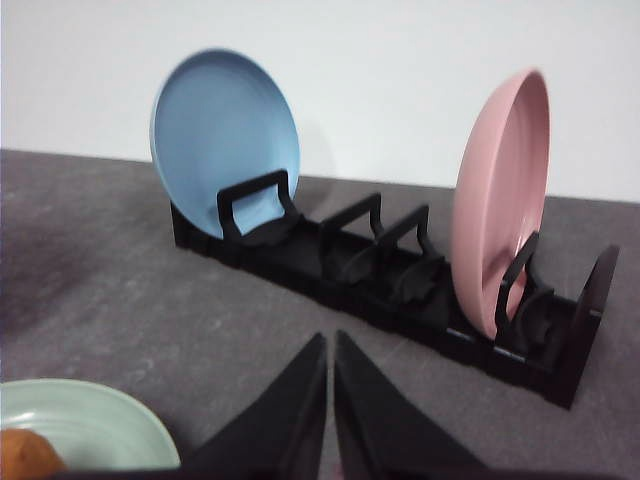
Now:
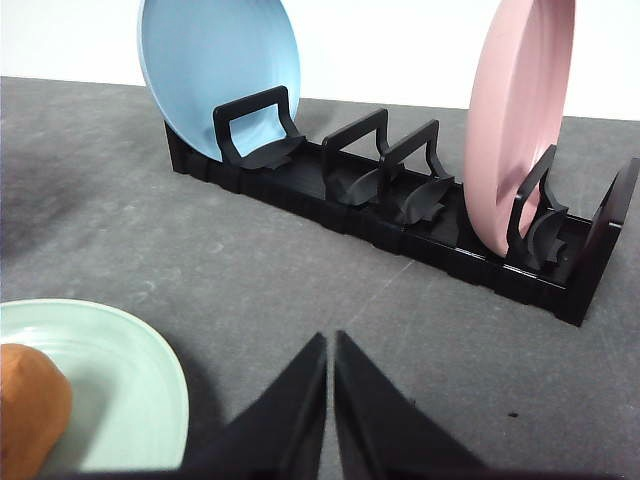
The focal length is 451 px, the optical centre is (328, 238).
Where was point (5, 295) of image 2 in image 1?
[5, 373]
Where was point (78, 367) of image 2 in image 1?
[76, 450]
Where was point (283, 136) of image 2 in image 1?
[282, 214]
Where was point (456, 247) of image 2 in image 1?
[447, 327]
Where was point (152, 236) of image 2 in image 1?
[152, 312]
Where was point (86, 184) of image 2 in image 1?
[90, 259]
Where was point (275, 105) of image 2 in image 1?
[275, 185]
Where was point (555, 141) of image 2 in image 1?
[538, 227]
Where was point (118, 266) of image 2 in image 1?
[118, 343]
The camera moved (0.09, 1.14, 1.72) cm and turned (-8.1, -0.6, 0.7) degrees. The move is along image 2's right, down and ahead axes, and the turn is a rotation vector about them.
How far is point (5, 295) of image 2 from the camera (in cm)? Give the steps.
In image 1: (5, 373)
Lens distortion: small
With the camera's turn undone = (5, 373) rotated by (8.1, 0.6, -0.7) degrees = (23, 309)
Shift in x = 23 - 5 = 18 px
Pixels from centre = 23 - 328 = -305 px
Depth = (focal length · move right - pixels from centre · move ahead) / shift = (451 · 0.09 - (-305) · 1.72) / 18 = (40.59 - (-524.6)) / 18 = 565.19 / 18 = 31.4 cm
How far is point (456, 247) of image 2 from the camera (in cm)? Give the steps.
In image 1: (447, 327)
Lens distortion: small
With the camera's turn undone = (447, 327) rotated by (8.1, 0.6, -0.7) degrees = (451, 261)
Shift in y = 261 - 247 = 14 px
Pixels from centre = 261 - 238 = 23 px
Depth = (focal length · move down - pixels from centre · move ahead) / shift = (451 · 1.14 - 23 · 1.72) / 14 = (514.14 - 39.56) / 14 = 474.58 / 14 = 33.9 cm
